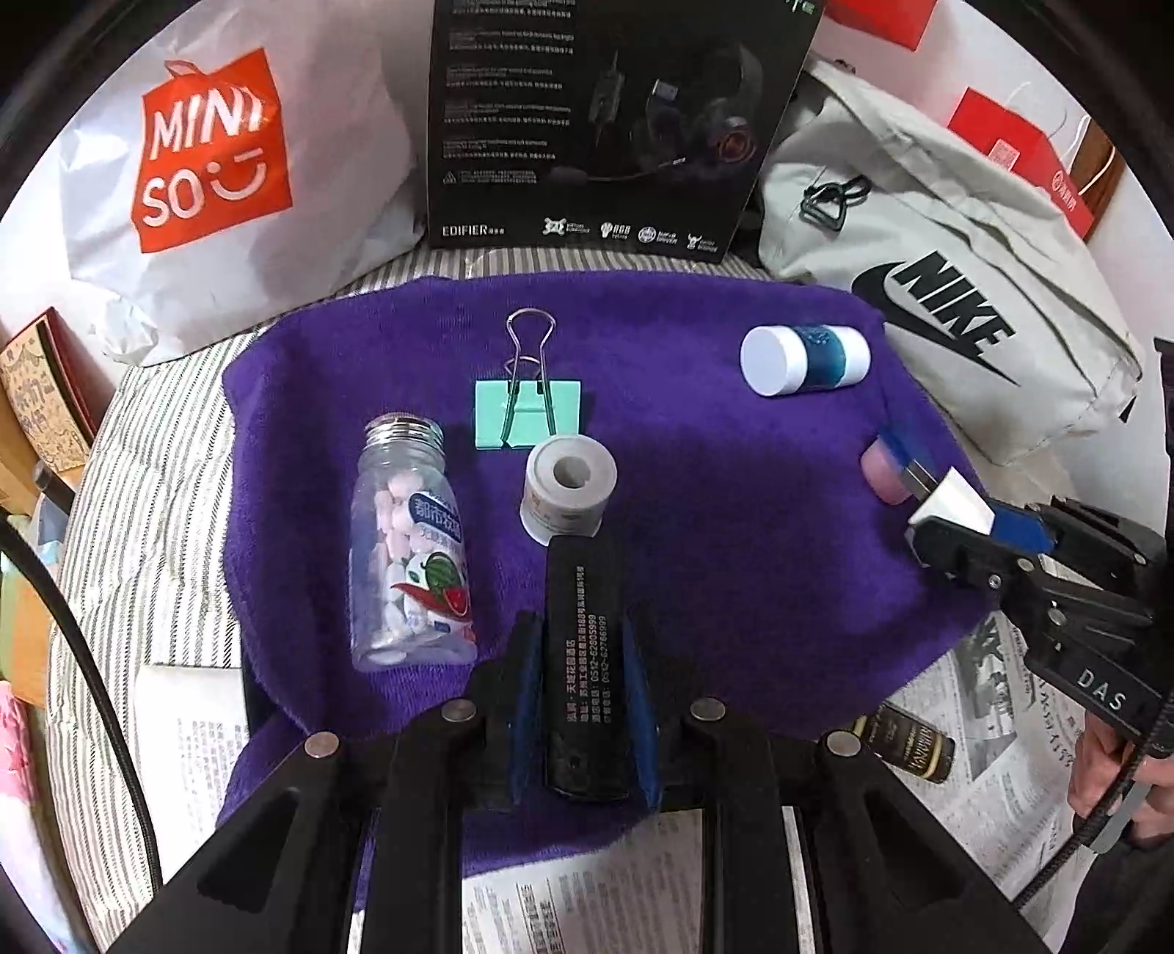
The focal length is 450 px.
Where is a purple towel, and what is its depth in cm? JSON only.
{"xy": [764, 555], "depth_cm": 16.8}
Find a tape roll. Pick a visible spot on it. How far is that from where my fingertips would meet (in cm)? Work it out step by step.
Where the fingertips would meet: at (579, 627), depth ≈ 13.1 cm
Tape roll: at (569, 468), depth ≈ 14.4 cm
Forward = object depth - fingertip depth = 14.4 - 13.1 = 1.3 cm
Right of the fingertips ≈ -0.3 cm
Down from the fingertips ≈ -4.8 cm
Straight-line distance = √(forward² + right² + down²) = √(1.3² + (-0.3)² + (-4.8)²) = 5.0 cm
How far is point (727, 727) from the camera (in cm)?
7.0
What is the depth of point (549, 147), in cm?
19.3
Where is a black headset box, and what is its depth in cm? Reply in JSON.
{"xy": [585, 124], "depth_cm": 18.1}
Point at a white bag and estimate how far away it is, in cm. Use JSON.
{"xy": [291, 194], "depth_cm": 12.8}
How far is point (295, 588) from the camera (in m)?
0.118
